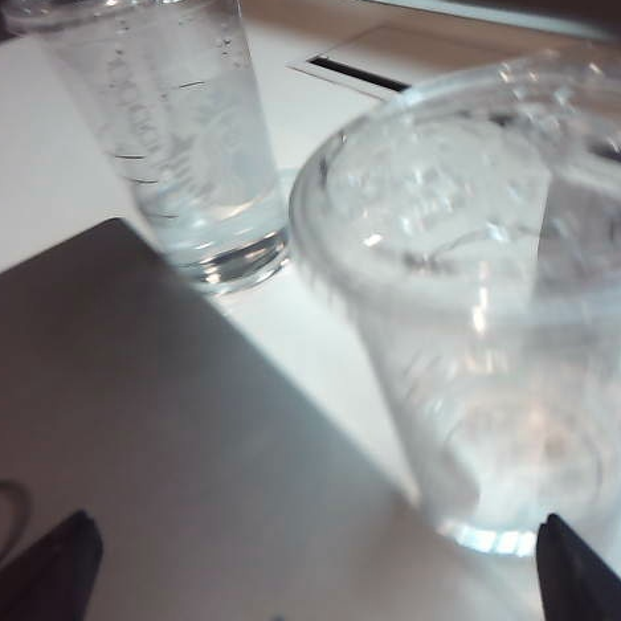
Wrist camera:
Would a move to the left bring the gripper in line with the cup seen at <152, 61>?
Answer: yes
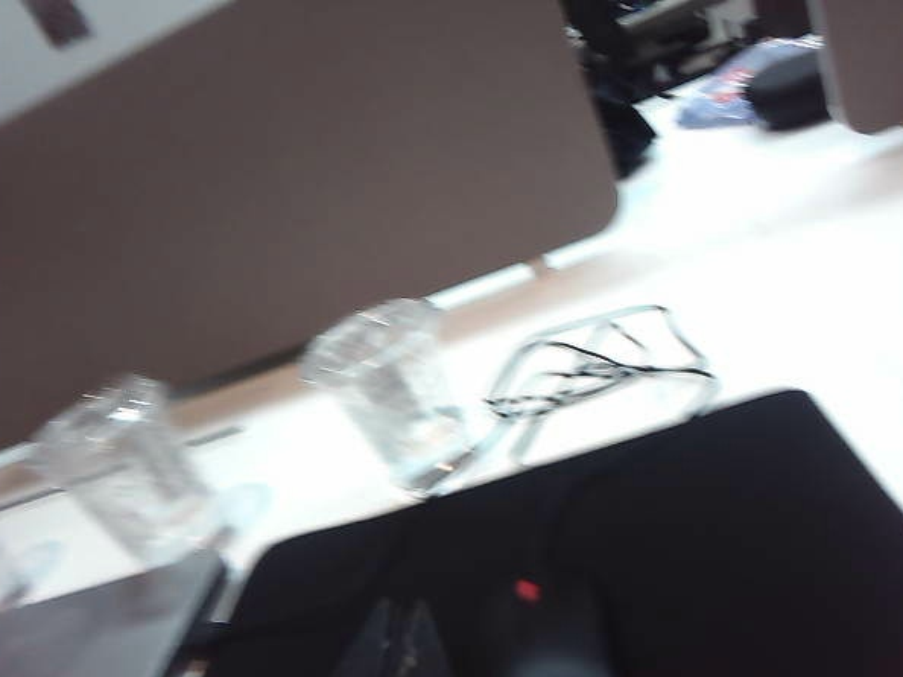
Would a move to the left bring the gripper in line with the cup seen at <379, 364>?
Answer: yes
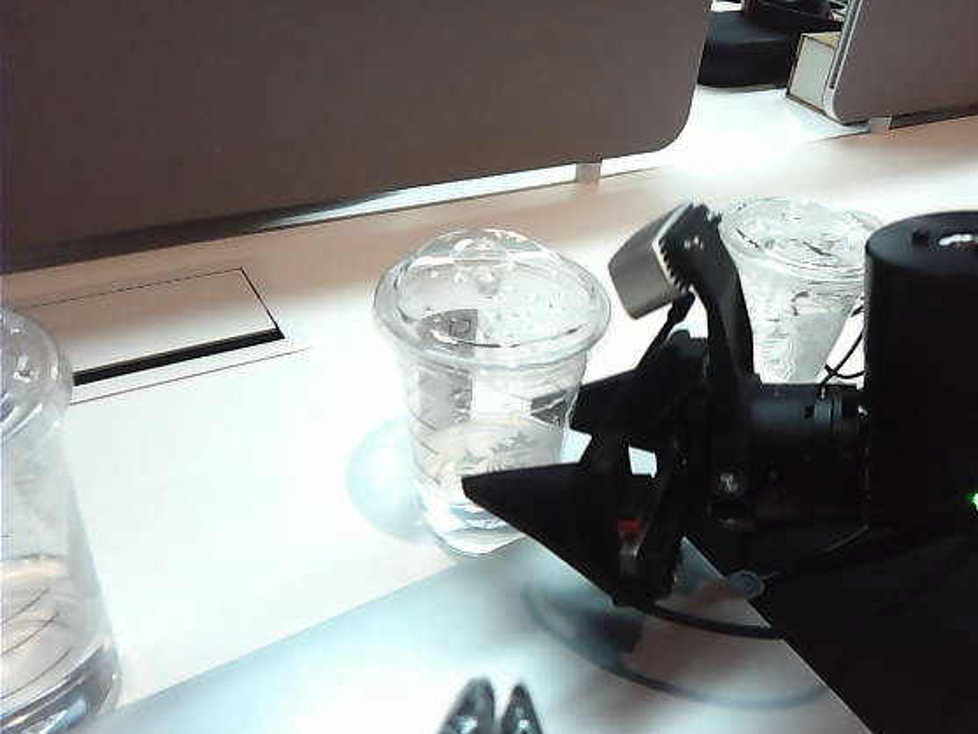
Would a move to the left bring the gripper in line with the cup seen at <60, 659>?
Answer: yes
